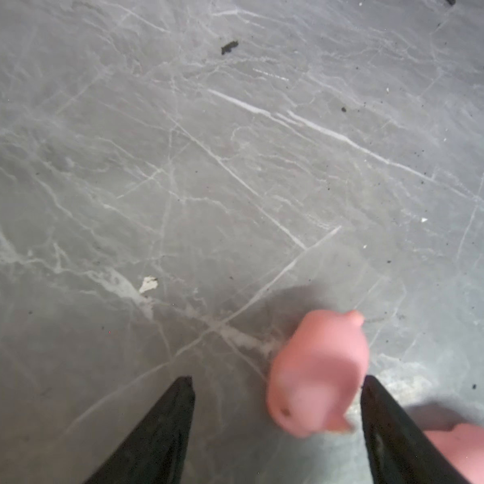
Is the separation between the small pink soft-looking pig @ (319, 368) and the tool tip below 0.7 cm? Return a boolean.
False
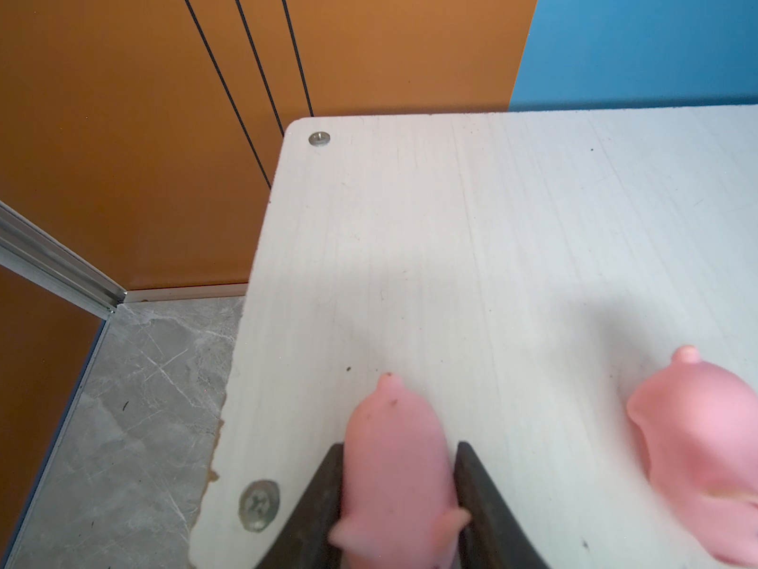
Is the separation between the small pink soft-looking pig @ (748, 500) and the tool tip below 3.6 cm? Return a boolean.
False
